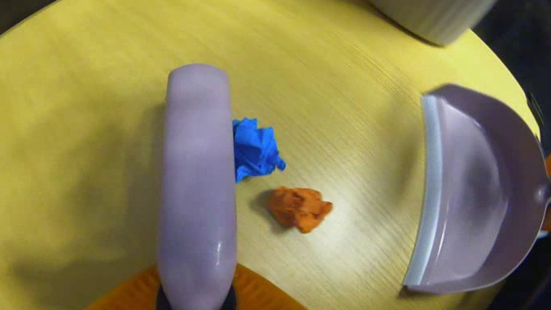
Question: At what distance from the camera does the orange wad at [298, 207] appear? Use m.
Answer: Approximately 0.17 meters.

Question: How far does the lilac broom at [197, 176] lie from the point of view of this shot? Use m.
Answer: Approximately 0.11 meters.

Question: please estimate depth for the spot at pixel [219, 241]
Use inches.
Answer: Approximately 4 inches.

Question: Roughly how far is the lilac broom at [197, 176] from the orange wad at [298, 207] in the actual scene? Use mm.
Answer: Approximately 79 millimeters.

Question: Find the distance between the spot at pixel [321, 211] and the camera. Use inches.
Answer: Approximately 7 inches.

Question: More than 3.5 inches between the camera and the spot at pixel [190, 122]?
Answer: Yes.

